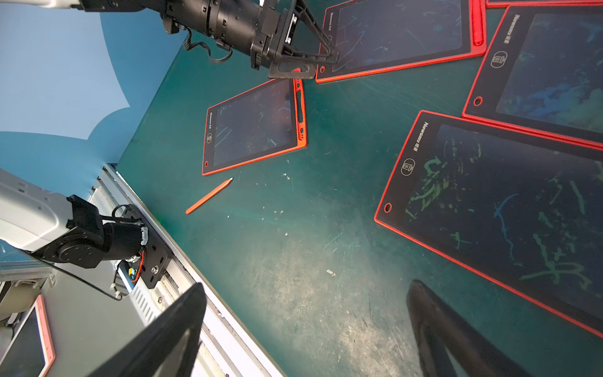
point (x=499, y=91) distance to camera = 9.5 in
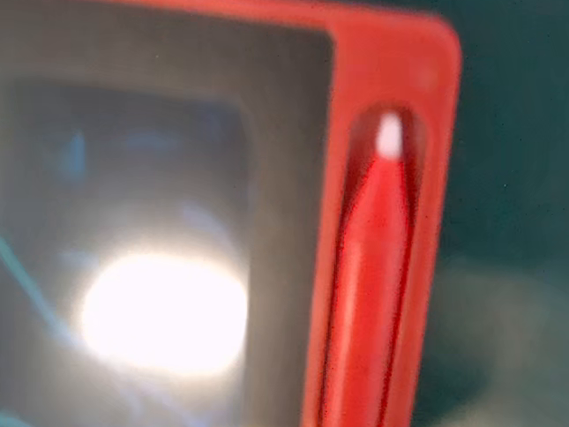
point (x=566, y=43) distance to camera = 2.7 in
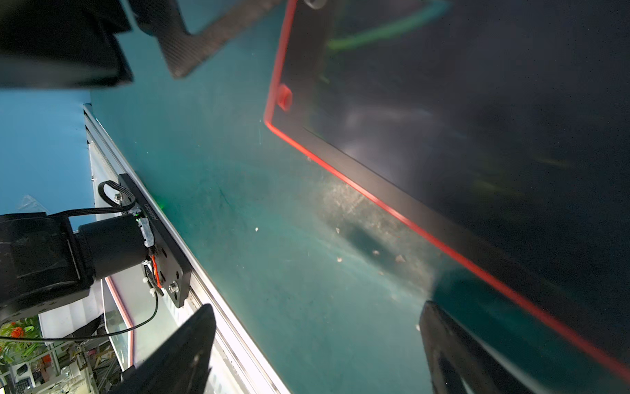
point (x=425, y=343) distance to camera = 3.9 in
